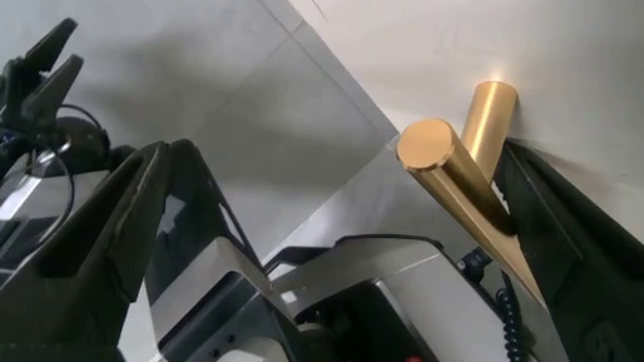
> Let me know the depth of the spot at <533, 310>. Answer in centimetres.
roughly 63.6 cm
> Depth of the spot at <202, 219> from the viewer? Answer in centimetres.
roughly 59.4 cm
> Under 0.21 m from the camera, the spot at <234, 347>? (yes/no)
no
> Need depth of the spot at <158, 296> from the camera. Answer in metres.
roughly 0.553 m
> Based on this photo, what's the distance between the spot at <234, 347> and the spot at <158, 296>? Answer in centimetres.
roughly 13.4 cm
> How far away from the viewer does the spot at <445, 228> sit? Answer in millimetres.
roughly 857 mm
